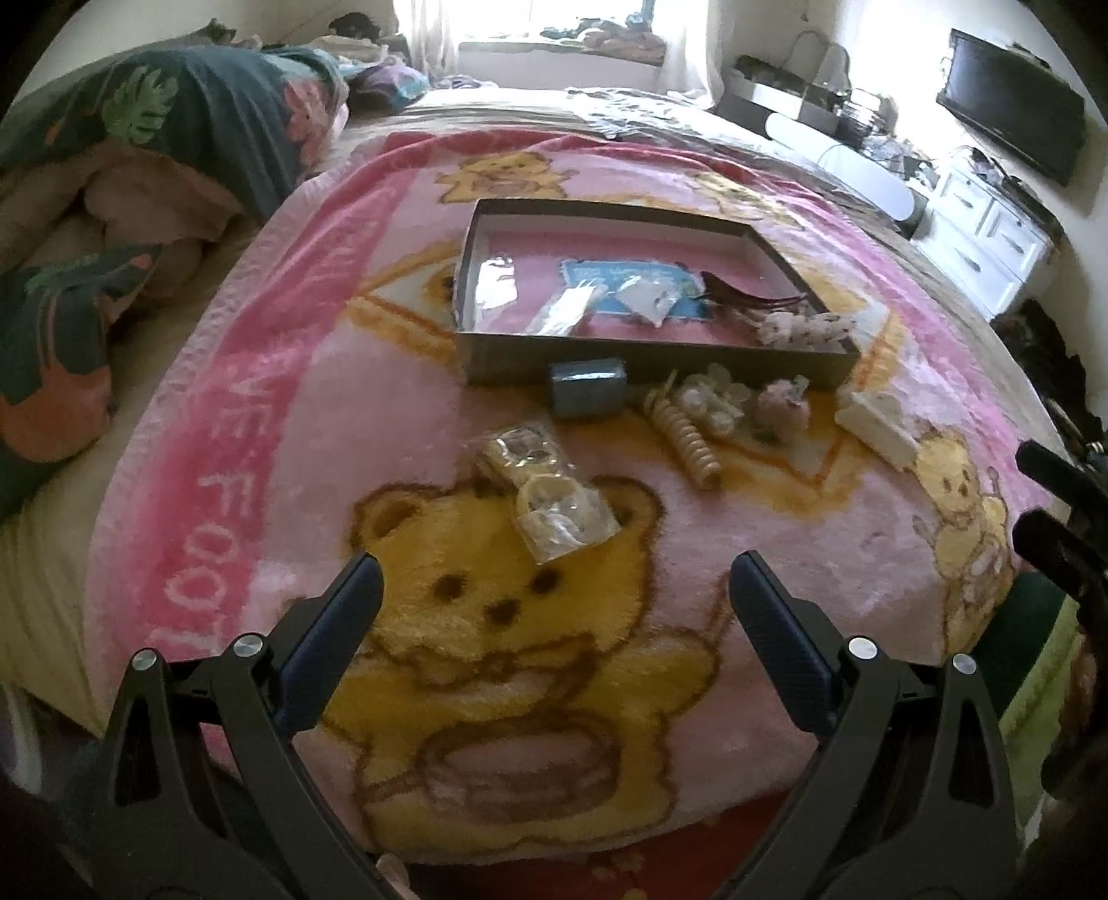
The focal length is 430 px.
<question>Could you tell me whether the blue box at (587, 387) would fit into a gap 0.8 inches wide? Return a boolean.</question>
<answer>false</answer>
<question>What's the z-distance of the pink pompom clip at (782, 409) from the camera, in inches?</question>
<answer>9.1</answer>
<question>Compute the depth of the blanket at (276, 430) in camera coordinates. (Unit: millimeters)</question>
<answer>227</answer>
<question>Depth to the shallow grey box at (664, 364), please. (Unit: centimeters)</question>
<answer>25.2</answer>
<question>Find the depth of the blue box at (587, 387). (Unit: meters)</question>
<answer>0.231</answer>
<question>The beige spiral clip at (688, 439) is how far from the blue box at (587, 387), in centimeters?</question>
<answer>6.3</answer>
